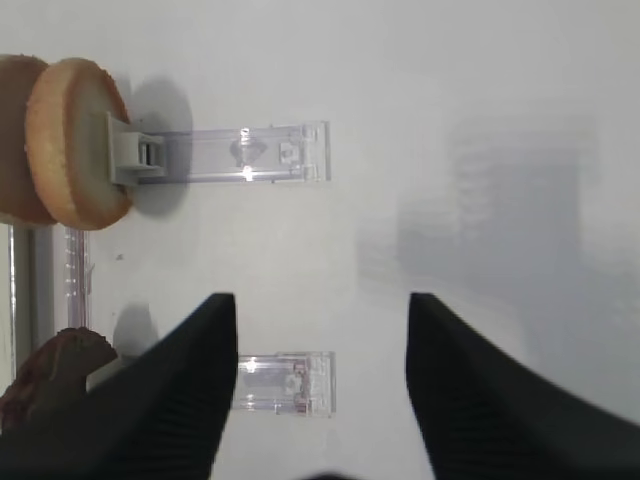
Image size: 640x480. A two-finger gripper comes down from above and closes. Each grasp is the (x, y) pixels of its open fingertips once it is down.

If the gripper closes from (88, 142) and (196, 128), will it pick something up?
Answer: No

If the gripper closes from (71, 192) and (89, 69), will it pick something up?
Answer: No

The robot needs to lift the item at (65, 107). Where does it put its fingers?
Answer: [[44, 230], [133, 191]]

